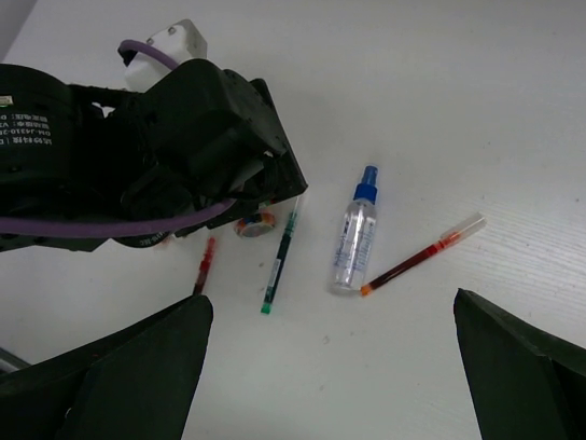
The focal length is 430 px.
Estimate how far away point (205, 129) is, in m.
0.220
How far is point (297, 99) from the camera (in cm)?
49.9
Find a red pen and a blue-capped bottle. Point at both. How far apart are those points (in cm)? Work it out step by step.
Red pen: at (420, 257), depth ~ 42.0 cm
Blue-capped bottle: at (353, 237), depth ~ 43.0 cm
Gap across the image ~ 6.8 cm
Depth gap = 43.0 - 42.0 = 1.0 cm
Straight-line distance = sqrt(gap across the image**2 + depth gap**2) = sqrt(6.8**2 + 1.0**2) = 6.9 cm
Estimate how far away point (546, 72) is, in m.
0.441
